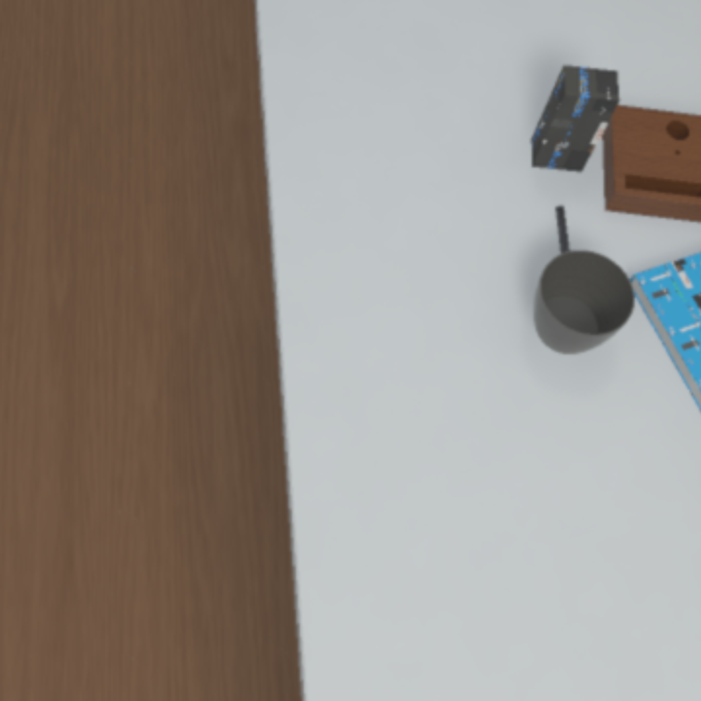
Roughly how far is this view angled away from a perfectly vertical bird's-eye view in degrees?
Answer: 27
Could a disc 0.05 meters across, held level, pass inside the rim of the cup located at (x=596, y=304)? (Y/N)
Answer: Y
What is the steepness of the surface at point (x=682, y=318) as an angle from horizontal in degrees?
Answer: 0
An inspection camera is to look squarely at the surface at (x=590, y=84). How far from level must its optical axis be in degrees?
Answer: 90
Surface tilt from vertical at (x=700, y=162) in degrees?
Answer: 90
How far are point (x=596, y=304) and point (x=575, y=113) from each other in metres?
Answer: 0.18
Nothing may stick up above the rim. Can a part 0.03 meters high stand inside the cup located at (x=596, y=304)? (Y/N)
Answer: Y
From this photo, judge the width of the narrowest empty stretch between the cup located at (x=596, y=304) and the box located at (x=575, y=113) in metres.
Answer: 0.13
